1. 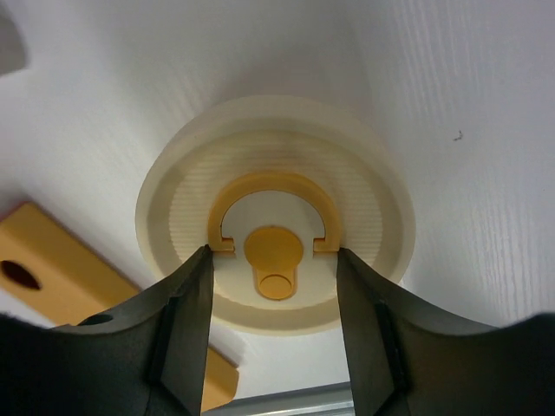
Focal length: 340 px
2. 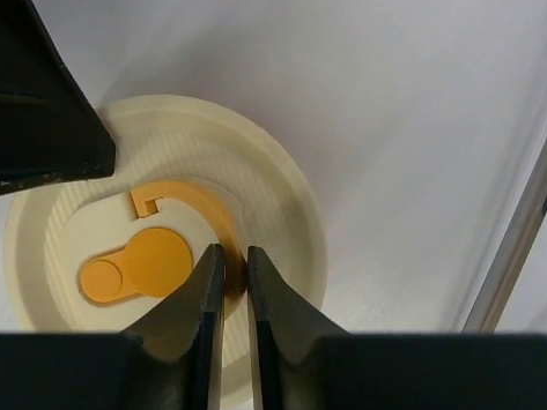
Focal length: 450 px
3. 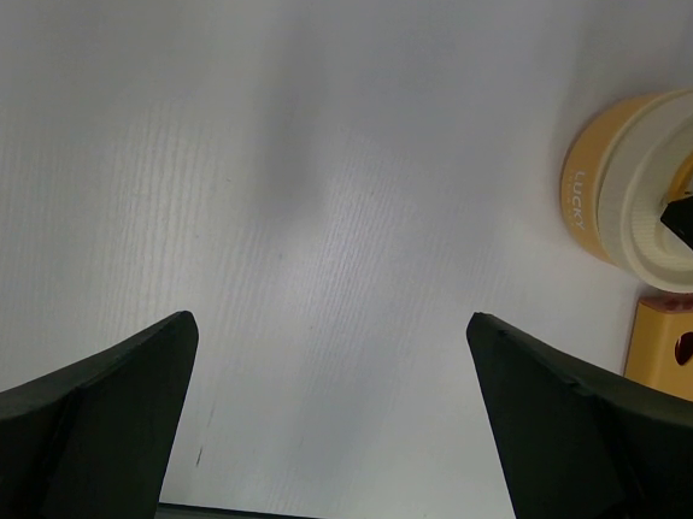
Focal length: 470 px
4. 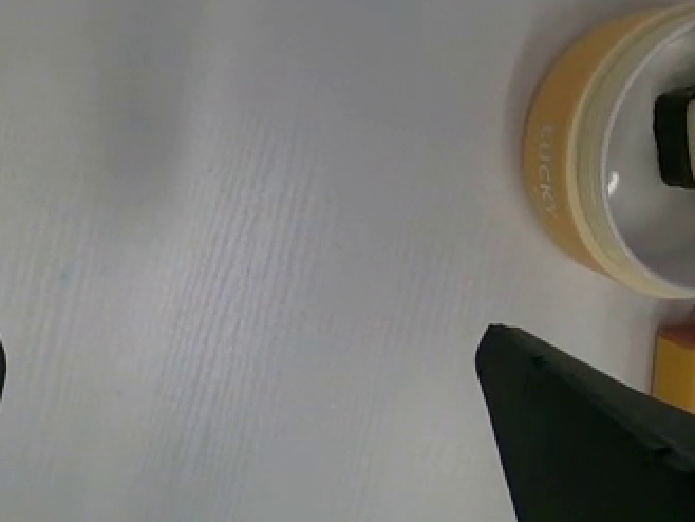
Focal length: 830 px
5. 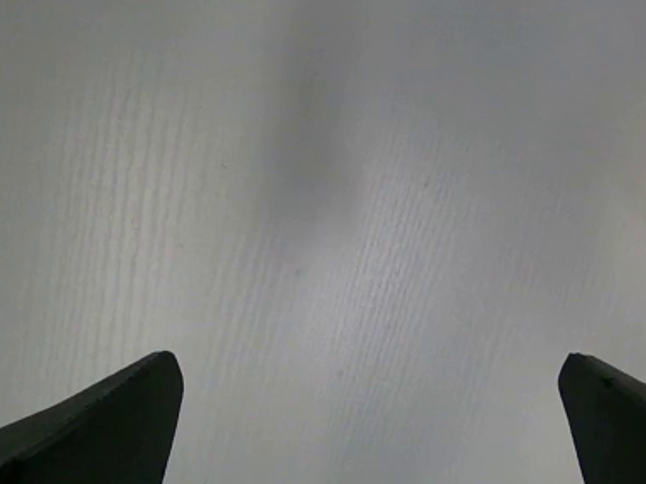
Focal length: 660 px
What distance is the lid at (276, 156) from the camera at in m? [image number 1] Around 0.124 meters
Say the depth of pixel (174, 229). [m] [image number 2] Around 0.151 meters
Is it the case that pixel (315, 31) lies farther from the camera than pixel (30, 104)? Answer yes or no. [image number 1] No
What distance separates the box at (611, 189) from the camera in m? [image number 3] Around 0.275 meters
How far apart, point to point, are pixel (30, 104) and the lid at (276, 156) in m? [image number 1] Around 0.138 meters
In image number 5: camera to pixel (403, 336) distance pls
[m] Around 0.310 meters
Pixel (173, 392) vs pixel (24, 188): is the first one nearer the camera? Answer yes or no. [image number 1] Yes
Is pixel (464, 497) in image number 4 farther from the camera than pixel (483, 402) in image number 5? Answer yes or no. Yes
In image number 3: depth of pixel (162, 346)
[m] Around 0.120 meters
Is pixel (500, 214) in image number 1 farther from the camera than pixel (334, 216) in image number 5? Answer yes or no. No
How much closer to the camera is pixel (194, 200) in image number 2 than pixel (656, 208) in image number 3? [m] 0.116 meters
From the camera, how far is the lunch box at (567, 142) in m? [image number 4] Around 0.323 meters
